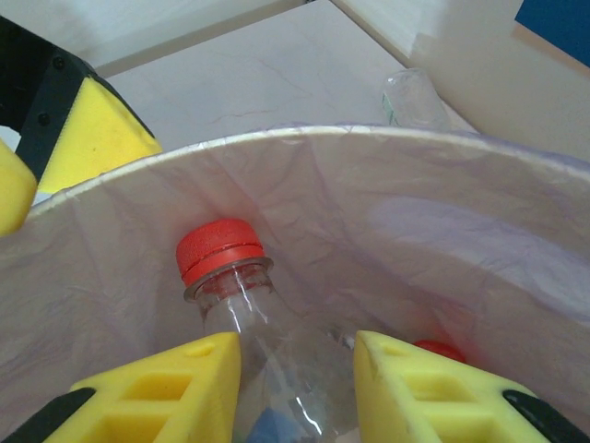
(1) I need the depth offset of the spot at pixel (x=363, y=71) relative to the spot at pixel (x=72, y=211), please.
Solution: about 45.4cm
(2) Estimate depth: the spot at pixel (x=24, y=250).
Solution: about 9.7cm
(3) The red cap located at (x=218, y=247) is how far from the camera?
Solution: about 11.7cm
(4) Say which is more distant from the camera: the spot at pixel (x=512, y=46) or the spot at pixel (x=145, y=209).
Solution: the spot at pixel (x=512, y=46)
